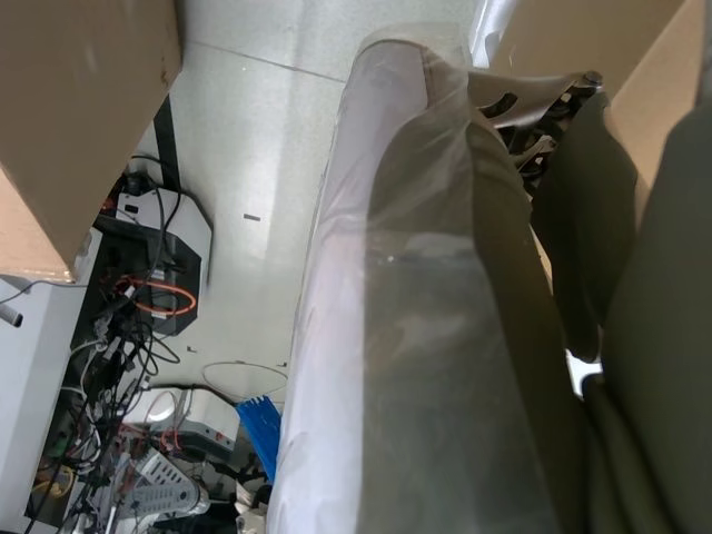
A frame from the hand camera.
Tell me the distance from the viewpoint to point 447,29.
Close to 27.3 in.
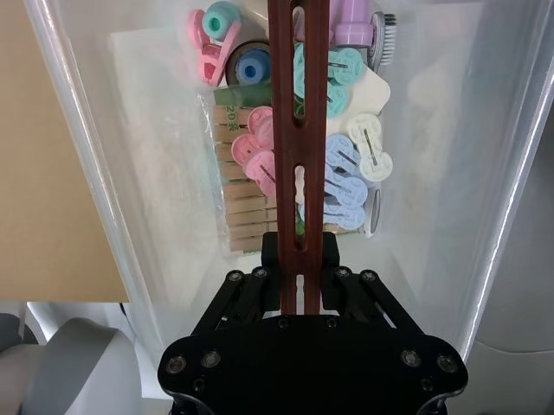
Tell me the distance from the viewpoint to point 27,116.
Close to 13.9 in.
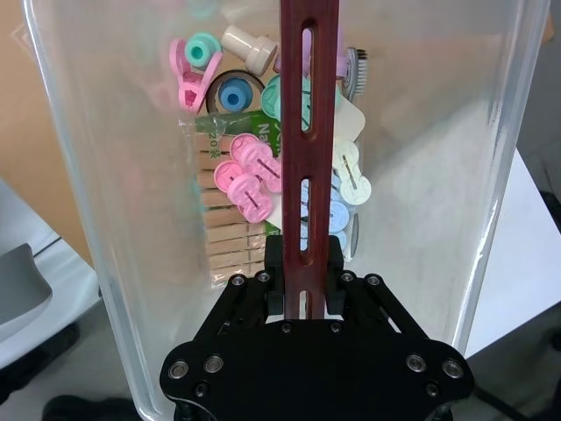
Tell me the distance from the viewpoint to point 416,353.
Close to 4.3 in.
